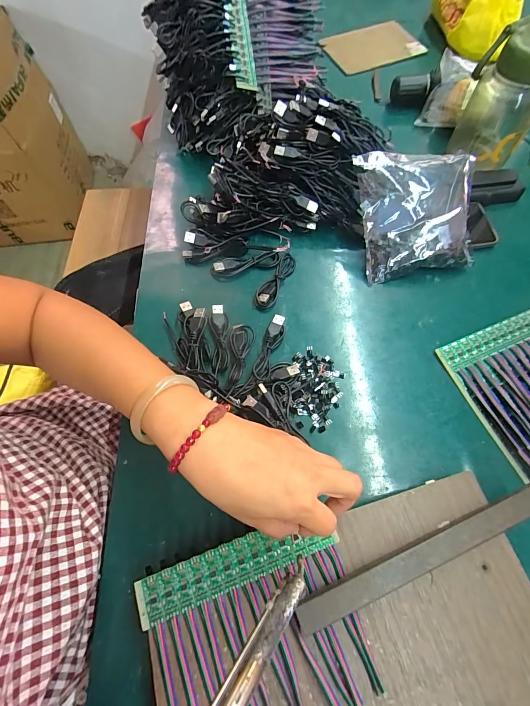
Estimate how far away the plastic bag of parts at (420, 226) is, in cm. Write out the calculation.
Edge pixels: (384, 151), (384, 283)
True size: about 16.1 cm
Apparent size = 283 - 151 = 132 px
Focal length: about 340 px
Depth = focal length * true size / apparent size = 340 * 16.1 / 132 = 41.5 cm
